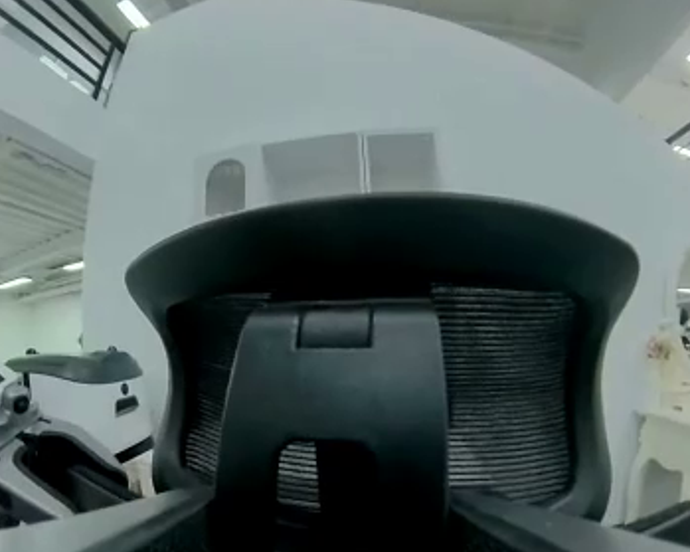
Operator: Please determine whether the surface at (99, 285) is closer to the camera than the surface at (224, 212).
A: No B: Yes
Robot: A
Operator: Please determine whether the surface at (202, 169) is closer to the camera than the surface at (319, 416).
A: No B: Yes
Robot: A
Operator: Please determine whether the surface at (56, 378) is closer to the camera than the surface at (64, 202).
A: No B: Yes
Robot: B
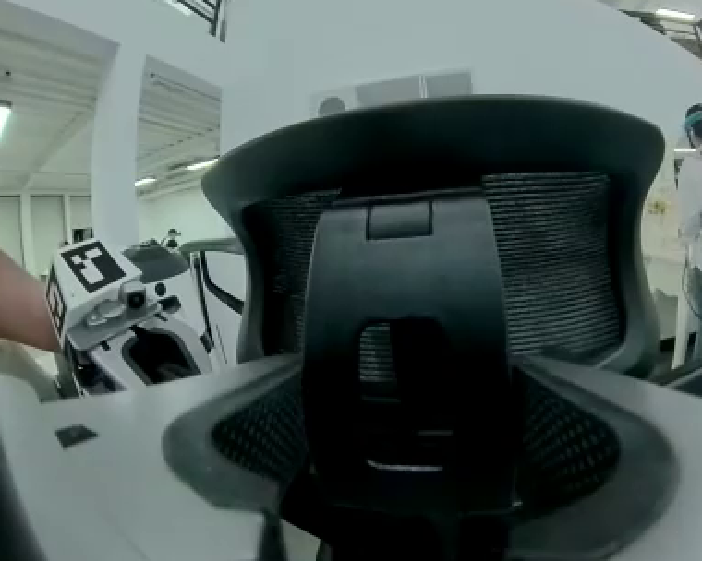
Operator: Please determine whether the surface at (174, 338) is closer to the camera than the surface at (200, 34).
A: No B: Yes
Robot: B
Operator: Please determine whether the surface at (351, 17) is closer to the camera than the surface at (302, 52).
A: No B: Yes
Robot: B
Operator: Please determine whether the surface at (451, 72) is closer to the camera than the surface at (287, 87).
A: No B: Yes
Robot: B
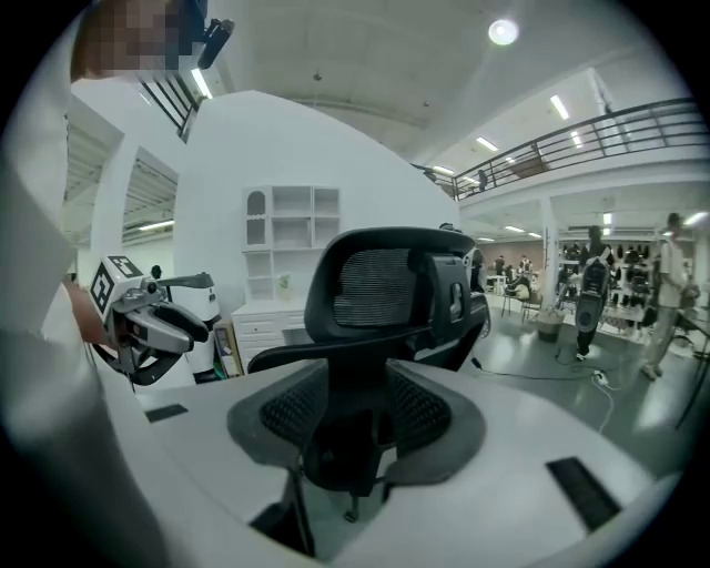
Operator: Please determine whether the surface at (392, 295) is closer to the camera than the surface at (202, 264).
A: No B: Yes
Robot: B
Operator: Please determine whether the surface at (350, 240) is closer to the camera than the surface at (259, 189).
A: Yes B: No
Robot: A
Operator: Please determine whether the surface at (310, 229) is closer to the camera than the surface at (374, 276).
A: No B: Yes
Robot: A
